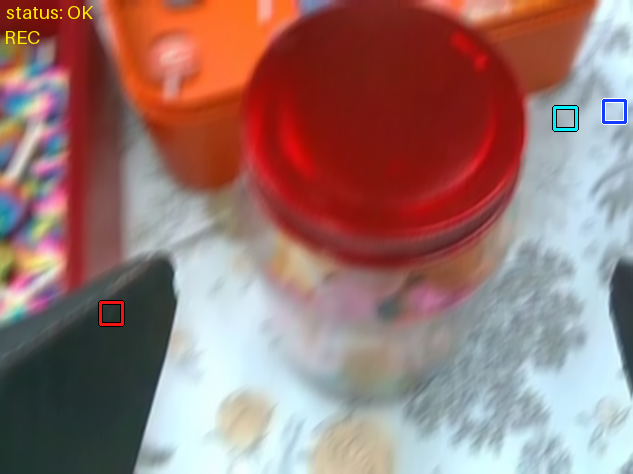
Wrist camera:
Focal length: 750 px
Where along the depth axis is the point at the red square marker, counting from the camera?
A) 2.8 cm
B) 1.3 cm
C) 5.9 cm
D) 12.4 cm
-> D) 12.4 cm
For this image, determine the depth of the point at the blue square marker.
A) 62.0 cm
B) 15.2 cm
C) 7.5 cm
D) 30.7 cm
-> D) 30.7 cm
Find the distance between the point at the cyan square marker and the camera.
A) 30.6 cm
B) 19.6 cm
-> A) 30.6 cm
